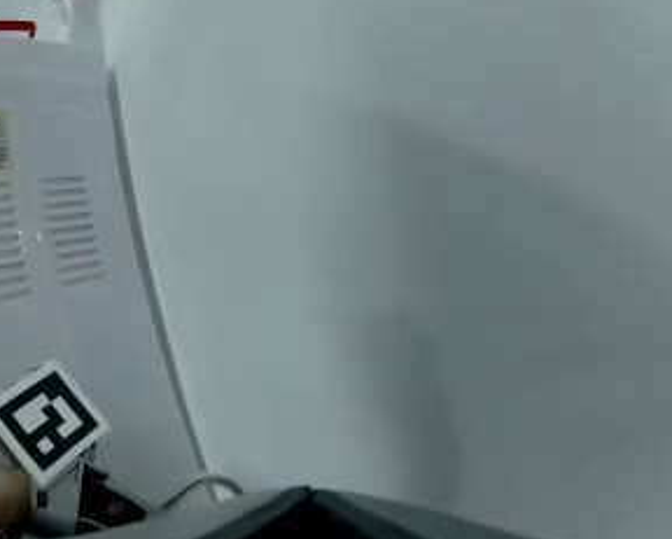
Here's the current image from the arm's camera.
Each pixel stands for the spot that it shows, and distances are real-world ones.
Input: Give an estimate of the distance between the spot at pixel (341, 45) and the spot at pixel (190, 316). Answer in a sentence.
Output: The segment joining the spot at pixel (341, 45) and the spot at pixel (190, 316) has a length of 282 mm.
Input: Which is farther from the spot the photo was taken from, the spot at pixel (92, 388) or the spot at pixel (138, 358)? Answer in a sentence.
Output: Comparing the spot at pixel (92, 388) with the spot at pixel (138, 358), the object at greater depth is the spot at pixel (138, 358).
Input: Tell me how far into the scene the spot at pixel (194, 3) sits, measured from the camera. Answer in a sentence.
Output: The range from the camera to the spot at pixel (194, 3) is 278 mm.
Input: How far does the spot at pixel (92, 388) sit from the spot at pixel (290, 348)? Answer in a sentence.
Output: The 3D distance between the spot at pixel (290, 348) and the spot at pixel (92, 388) comes to 231 mm.
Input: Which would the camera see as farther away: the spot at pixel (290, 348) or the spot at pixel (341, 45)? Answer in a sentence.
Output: Depth comparison of the spot at pixel (290, 348) and the spot at pixel (341, 45): the farther is the spot at pixel (290, 348).
